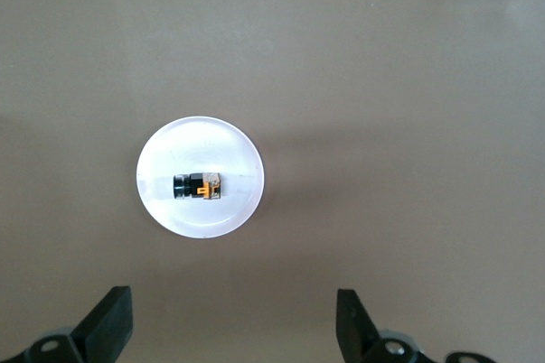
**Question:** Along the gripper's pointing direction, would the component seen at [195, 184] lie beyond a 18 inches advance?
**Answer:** no

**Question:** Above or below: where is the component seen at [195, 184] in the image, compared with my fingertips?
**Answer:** above

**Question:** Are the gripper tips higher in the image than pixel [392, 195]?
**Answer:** no

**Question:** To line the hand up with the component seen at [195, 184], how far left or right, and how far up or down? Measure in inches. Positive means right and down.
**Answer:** [-3.1, 0.0]

